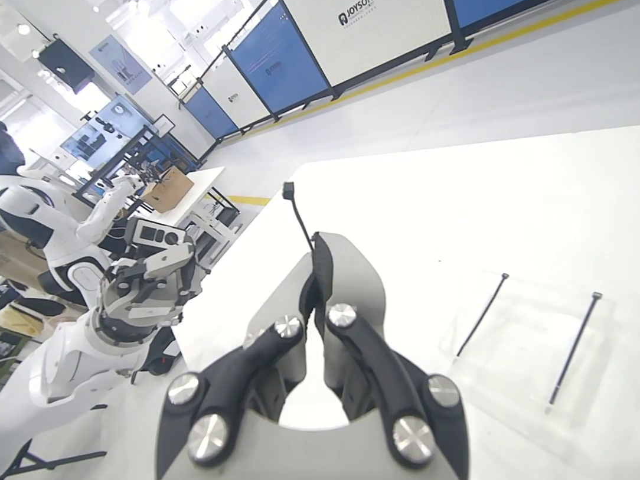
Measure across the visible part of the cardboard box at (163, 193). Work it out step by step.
Actual span: about 29.9 cm
Edges: (151, 207), (183, 173)
Span in pixels = sqrt((183 - 151)^2 + (207 - 173)^2) = 47 px
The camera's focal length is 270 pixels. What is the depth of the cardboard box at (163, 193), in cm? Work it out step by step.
Depth = focal length * actual span / span in pixels = 270 * 29.9 / 47 = 171.8 cm
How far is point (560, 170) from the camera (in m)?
0.320
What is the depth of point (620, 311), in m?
0.222
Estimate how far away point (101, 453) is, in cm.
173.3
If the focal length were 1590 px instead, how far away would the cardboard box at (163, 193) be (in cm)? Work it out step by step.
Depth = focal length * actual span / span in pixels = 1590 * 29.9 / 47 = 1011.5 cm
